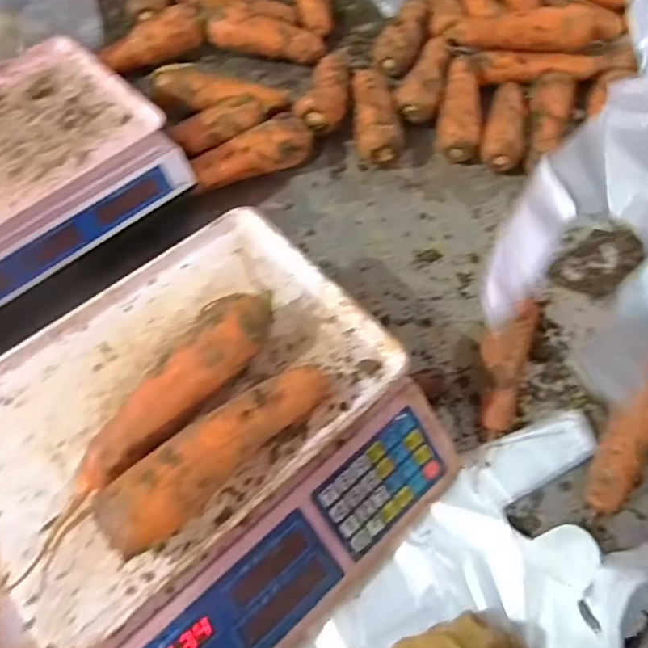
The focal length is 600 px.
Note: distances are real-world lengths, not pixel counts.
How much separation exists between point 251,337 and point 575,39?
64.9 cm

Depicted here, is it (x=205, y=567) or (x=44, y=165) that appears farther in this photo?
(x=44, y=165)

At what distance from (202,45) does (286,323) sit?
57.4 cm

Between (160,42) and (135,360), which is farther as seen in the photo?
(160,42)

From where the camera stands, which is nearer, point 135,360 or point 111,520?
point 111,520

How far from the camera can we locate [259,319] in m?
0.467

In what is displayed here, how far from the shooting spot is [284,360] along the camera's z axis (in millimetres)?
506

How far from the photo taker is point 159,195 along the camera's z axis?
685mm

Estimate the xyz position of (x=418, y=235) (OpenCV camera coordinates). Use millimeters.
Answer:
(113, -109, 710)

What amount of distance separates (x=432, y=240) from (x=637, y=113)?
331 mm

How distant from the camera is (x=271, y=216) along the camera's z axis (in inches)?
29.34

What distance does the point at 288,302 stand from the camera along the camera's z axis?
0.531 meters

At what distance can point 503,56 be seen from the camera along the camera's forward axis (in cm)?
80.3

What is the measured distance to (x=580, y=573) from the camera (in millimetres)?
501

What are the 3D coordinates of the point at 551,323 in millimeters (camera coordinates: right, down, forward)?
(245, -3, 639)

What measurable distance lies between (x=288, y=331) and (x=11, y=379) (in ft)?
0.746

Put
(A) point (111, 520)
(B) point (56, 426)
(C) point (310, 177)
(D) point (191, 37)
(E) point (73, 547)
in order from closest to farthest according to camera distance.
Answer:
(A) point (111, 520), (E) point (73, 547), (B) point (56, 426), (C) point (310, 177), (D) point (191, 37)

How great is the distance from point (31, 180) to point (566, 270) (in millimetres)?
591

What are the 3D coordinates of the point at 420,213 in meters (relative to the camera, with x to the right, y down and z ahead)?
(0.120, -0.139, 0.727)

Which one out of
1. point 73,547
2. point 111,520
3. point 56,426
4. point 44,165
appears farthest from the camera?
point 44,165

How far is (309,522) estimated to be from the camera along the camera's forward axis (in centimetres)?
48.7

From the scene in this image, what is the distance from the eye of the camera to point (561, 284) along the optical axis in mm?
668

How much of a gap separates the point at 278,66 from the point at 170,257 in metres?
0.465
